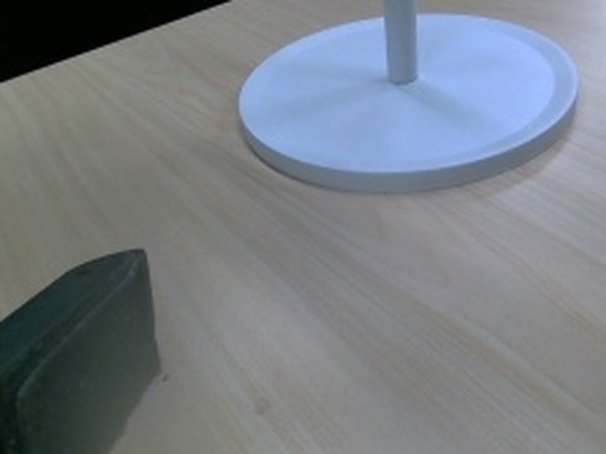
the surface at x=355, y=213 camera range:
26.1 cm.
the surface at x=233, y=83–the surface at x=574, y=345 distance:
29.7 cm.
depth of the surface at x=574, y=345:
18.4 cm.
the surface at x=233, y=83 z-depth:
39.7 cm.
the surface at x=350, y=333 observed depth:
20.7 cm.
lens-to-surface at x=113, y=330 distance:
8.0 cm.
